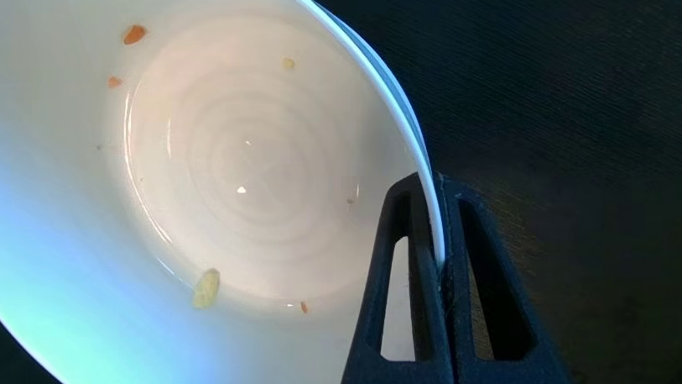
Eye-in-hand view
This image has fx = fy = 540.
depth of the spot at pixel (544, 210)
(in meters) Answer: About 0.168 m.
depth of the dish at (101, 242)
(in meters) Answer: About 0.169 m.
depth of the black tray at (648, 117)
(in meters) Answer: About 0.152 m.
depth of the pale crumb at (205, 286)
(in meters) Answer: About 0.180 m.
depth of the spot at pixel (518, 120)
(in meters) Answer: About 0.162 m.
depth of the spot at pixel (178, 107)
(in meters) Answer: About 0.165 m.
